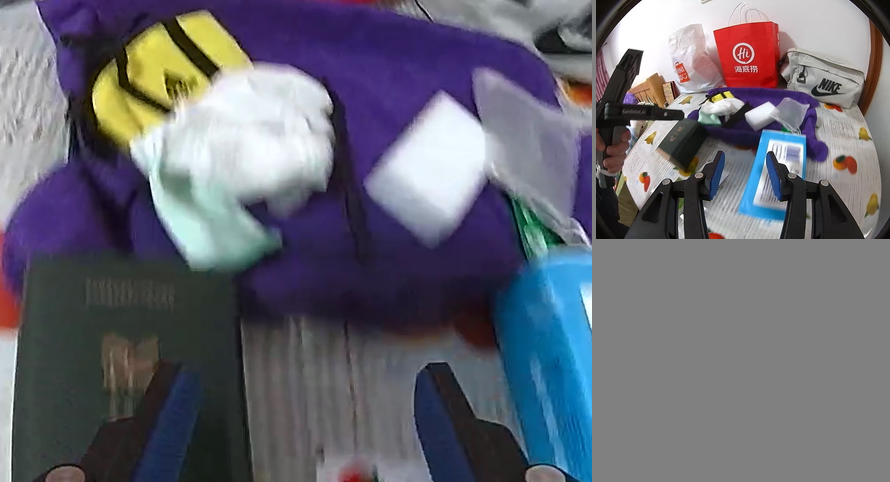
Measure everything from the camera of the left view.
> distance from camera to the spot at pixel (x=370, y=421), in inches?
About 9.7 inches.
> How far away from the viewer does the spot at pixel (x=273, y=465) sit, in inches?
About 8.8 inches.
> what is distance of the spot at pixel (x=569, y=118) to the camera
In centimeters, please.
About 34.8 centimeters.
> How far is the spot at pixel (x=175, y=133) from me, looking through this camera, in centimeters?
About 21.6 centimeters.
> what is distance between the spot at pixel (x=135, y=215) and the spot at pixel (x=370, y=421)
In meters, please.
About 0.147 meters.
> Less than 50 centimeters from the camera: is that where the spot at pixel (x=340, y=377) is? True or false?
True.
